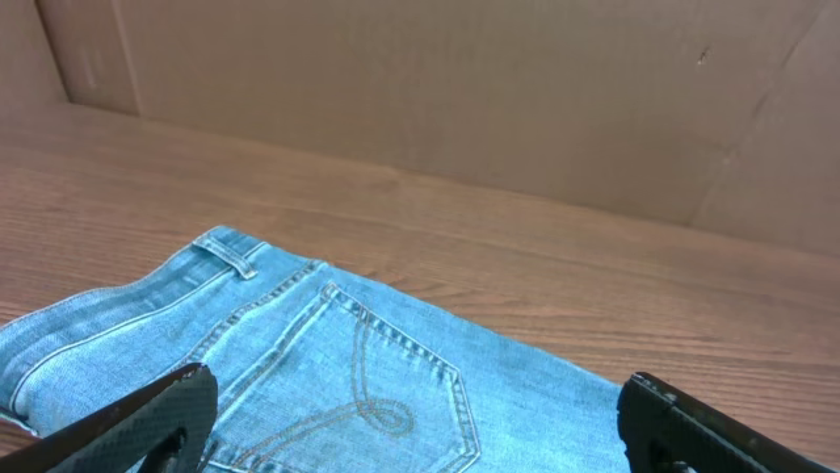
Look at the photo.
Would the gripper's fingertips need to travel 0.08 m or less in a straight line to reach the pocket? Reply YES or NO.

NO

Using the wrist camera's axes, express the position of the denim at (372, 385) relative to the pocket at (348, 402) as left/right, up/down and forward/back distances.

0.013 m to the right, then 0.006 m up, then 0.013 m forward

